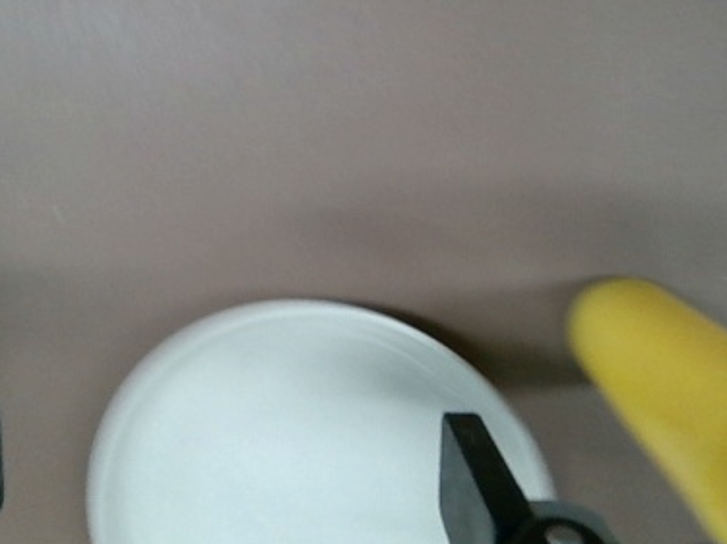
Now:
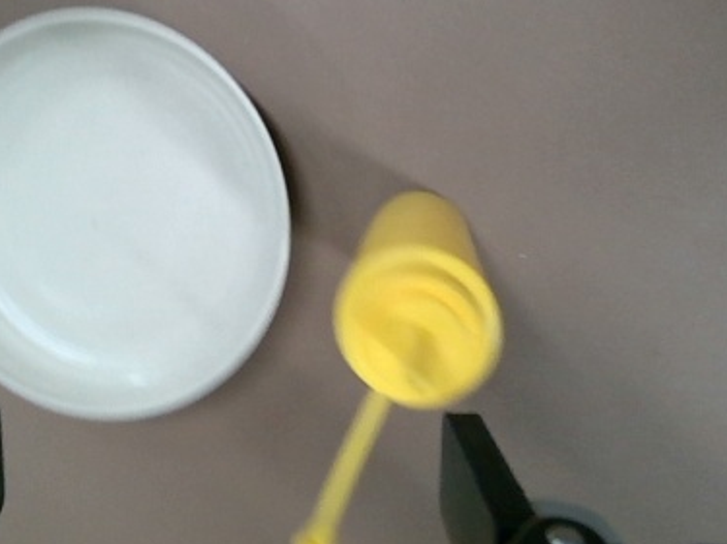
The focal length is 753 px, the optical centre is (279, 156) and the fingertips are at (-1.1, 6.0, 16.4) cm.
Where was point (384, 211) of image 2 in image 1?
[575, 322]
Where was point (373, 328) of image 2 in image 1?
out of view
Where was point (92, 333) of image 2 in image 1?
out of view
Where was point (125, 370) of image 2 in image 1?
out of view
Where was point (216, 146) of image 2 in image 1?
[380, 374]
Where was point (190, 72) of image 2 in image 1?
[318, 328]
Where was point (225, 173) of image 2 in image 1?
[403, 391]
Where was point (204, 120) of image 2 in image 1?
[355, 359]
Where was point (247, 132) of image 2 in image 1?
[402, 344]
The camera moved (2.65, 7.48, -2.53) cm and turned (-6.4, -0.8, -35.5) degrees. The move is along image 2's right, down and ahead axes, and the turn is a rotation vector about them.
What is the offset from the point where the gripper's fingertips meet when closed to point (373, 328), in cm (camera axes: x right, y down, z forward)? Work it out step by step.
Same point in image 1: out of view, so can't triangulate
Estimated depth ~ 21.5 cm
Right of the camera = (x - centre x) * depth / focal length = (373 - 279) * 21.5 / 753 = 2.7 cm
Down from the camera = (y - centre y) * depth / focal length = (328 - 156) * 21.5 / 753 = 4.9 cm
From the fingertips = (right, down, depth) - fingertips = (2.7, 4.9, 21.5) - (-1.1, 6.0, 16.4) = (3.8, -1.1, 5.1) cm
Would the fingertips close on that exact spot? no
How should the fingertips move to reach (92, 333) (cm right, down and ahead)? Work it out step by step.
Same point in image 1: out of view, so can't triangulate
Estimated depth ~ 38.9 cm
Right of the camera = (x - centre x) * depth / focal length = (92 - 279) * 38.9 / 753 = -9.7 cm
Down from the camera = (y - centre y) * depth / focal length = (333 - 156) * 38.9 / 753 = 9.1 cm
From the fingertips = (right, down, depth) - fingertips = (-9.7, 9.1, 38.9) - (-1.1, 6.0, 16.4) = (-8.6, 3.1, 22.5) cm
Would the fingertips close on that exact spot? no
